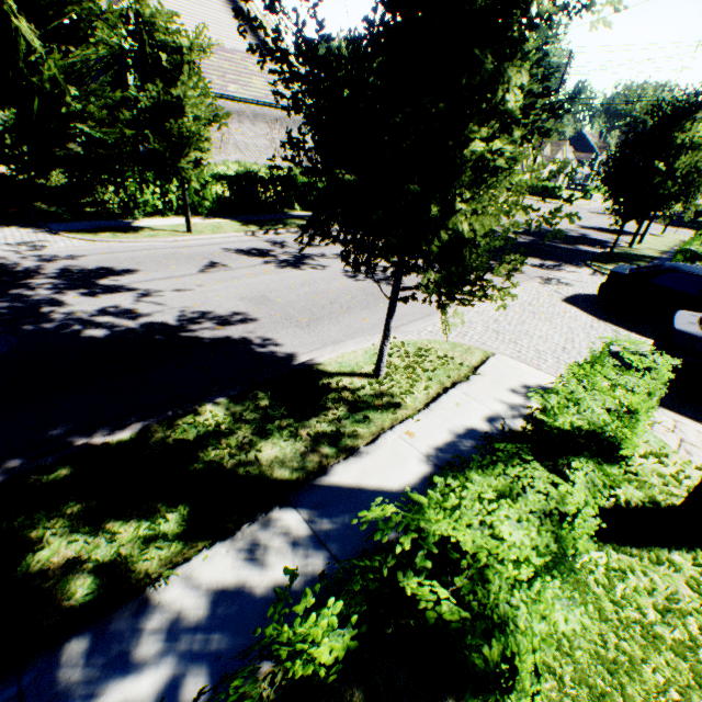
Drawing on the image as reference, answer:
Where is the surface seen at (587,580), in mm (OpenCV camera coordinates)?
(2383, 2317, 3539)

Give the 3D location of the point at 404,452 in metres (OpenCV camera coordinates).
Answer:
(0.70, 1.34, 4.65)

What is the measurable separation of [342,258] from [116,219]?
13127mm

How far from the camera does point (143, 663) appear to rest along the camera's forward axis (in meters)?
2.58

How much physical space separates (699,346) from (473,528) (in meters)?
7.06

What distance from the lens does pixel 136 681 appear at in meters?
2.49

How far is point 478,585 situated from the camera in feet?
7.84

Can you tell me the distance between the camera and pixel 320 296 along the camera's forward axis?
920 centimetres

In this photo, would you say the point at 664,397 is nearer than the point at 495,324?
Yes

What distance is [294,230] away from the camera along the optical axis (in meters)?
15.3

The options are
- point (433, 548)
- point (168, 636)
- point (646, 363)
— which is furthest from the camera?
point (646, 363)

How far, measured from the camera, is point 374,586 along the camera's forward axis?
7.52ft

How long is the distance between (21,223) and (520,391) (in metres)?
16.3

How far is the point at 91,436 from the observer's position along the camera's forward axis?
14.7 ft

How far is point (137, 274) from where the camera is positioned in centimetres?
918

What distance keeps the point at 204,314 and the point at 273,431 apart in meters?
4.16

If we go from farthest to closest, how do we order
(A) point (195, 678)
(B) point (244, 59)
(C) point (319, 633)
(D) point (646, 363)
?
1. (B) point (244, 59)
2. (D) point (646, 363)
3. (A) point (195, 678)
4. (C) point (319, 633)

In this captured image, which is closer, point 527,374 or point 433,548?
point 433,548

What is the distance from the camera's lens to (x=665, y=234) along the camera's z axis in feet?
88.9

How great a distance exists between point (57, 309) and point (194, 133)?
22.8ft

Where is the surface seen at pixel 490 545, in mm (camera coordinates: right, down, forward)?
(902, 1256, 2264)

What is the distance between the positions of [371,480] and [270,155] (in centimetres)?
2112
